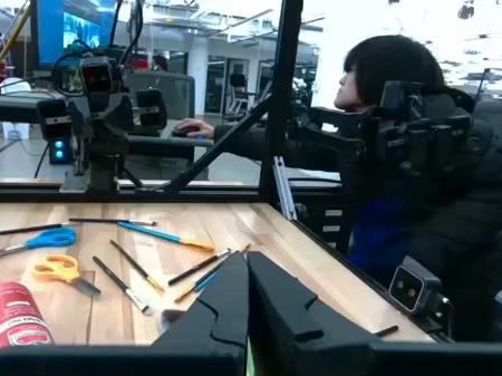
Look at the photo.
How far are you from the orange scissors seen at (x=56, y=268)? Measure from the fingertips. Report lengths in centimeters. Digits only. 41.3
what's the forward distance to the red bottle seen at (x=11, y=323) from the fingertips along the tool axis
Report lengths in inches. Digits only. 5.6
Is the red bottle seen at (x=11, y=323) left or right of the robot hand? left
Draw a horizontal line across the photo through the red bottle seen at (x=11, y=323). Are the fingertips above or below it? above
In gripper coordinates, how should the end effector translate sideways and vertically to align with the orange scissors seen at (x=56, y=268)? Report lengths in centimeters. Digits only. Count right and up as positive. -20.8, -17.9
